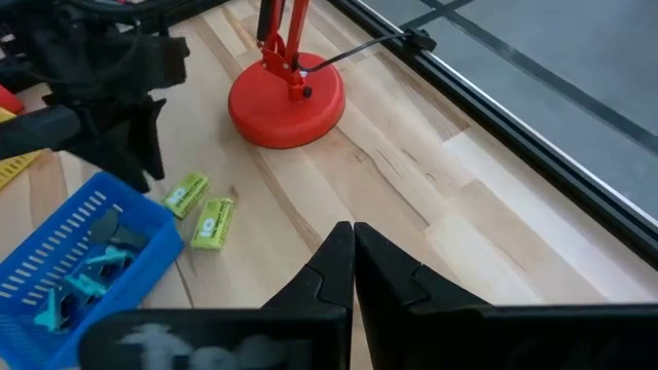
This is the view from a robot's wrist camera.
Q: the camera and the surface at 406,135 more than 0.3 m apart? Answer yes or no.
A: yes
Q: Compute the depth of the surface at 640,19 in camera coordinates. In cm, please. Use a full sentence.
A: From the lens, the surface at 640,19 is about 185.5 cm away.
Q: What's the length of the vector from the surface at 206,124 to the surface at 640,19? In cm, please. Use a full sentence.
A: As the crow flies, the surface at 206,124 to the surface at 640,19 is 252.0 cm.
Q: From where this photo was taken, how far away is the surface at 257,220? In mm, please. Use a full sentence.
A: The surface at 257,220 appears at a camera distance of 350 mm.
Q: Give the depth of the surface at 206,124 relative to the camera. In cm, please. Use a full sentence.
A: Looking through the camera, the surface at 206,124 is about 43.0 cm away.
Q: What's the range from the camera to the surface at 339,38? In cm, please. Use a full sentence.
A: Looking through the camera, the surface at 339,38 is about 49.3 cm away.
